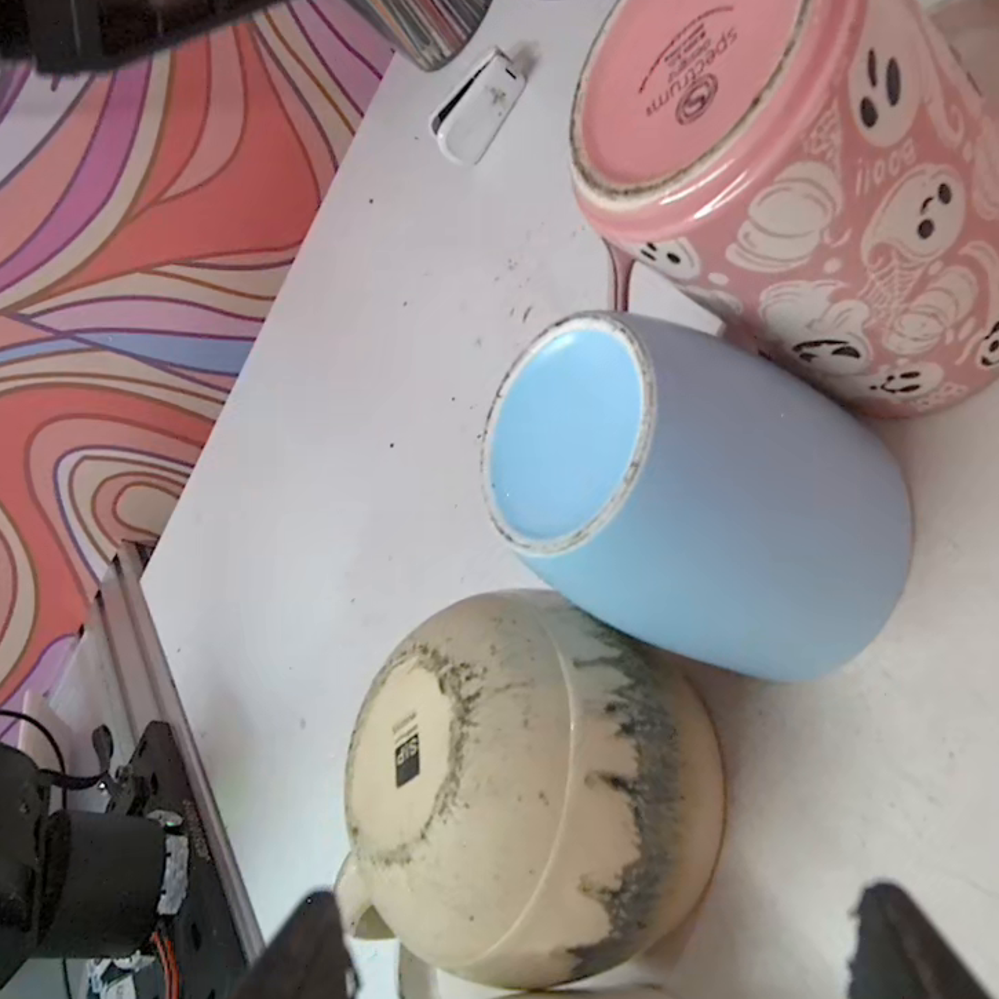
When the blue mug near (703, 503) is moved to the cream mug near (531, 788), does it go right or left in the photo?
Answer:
left
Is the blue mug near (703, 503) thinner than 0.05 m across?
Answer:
nope
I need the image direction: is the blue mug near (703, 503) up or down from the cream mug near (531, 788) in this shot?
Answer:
up
